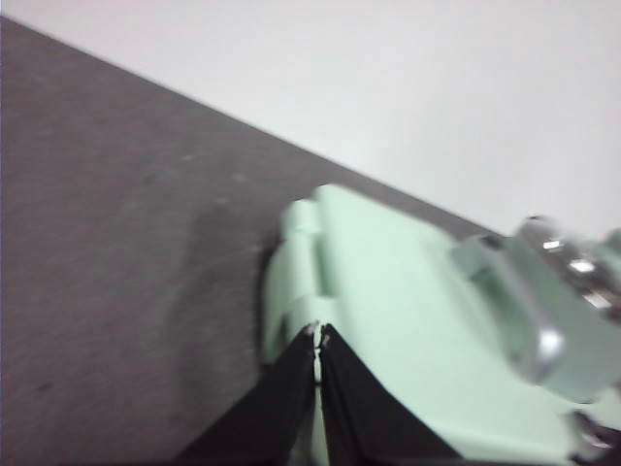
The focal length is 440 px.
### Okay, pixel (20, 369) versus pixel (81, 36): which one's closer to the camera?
pixel (20, 369)

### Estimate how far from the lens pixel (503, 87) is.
I'd say 28.0 inches.

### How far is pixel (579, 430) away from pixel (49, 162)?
It comes to 18.8 inches.

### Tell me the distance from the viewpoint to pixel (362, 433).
It's roughly 2.8 inches from the lens.

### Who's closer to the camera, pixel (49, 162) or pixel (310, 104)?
I'd say pixel (49, 162).

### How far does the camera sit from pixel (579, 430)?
Pixel (579, 430) sits about 12.6 inches away.

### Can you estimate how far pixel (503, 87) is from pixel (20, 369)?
approx 28.6 inches

